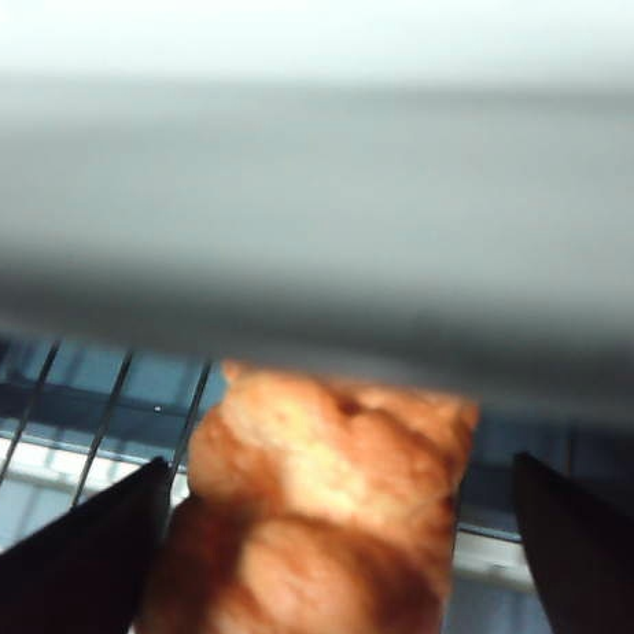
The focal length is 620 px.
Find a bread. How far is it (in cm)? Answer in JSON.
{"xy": [306, 549], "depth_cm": 8.6}
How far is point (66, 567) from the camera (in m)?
0.085
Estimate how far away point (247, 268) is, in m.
0.109
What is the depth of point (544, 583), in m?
0.108
